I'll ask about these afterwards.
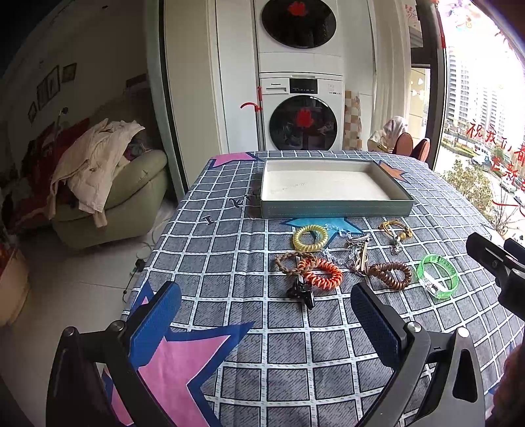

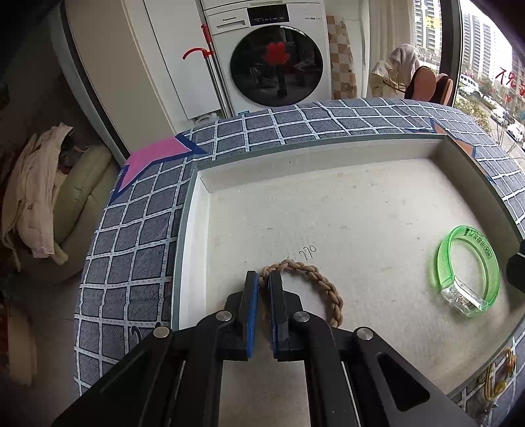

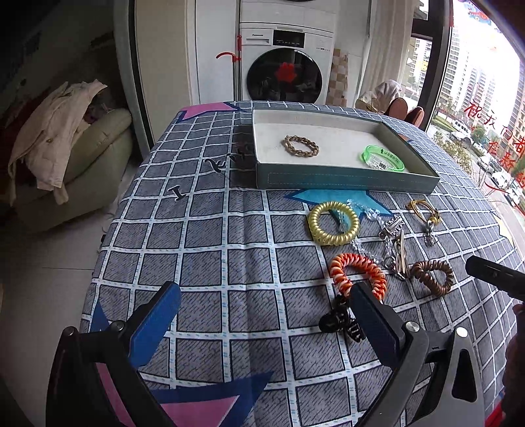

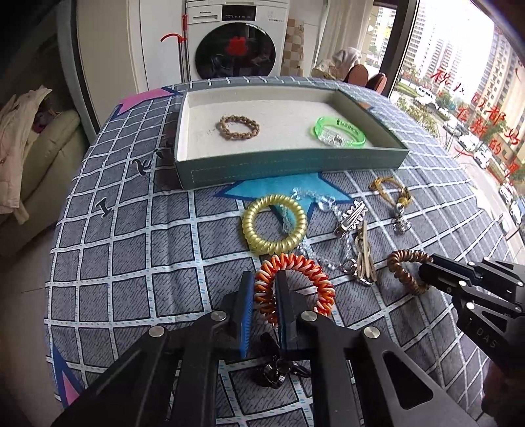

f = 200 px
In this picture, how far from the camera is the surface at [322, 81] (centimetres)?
43.8cm
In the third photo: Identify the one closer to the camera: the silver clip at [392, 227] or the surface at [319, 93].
The silver clip at [392, 227]
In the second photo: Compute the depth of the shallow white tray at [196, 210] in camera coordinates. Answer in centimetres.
15.9cm
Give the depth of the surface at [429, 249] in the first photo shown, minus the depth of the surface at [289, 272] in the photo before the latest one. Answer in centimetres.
8.3cm
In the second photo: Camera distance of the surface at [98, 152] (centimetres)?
65.7cm
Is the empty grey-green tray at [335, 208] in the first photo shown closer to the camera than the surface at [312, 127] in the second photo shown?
No
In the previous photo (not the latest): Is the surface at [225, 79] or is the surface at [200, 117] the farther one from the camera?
The surface at [225, 79]
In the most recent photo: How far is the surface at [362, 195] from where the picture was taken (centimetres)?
20.2cm
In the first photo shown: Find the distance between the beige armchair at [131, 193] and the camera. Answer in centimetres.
87.2cm
